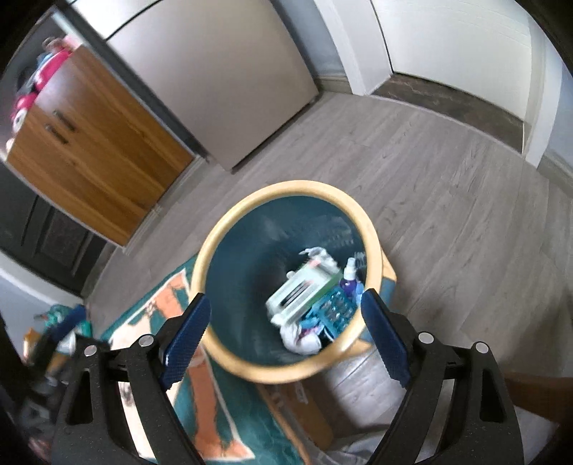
The surface at (270,115): less than 150 centimeters from camera? True or false? true
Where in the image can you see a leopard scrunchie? I don't see any leopard scrunchie in this image.
Check whether the camera can see a pale green medicine box. True or false? true
Give me the difference in range between the surface at (213,136) and the surface at (144,322), the first being farther. 34.6 centimeters
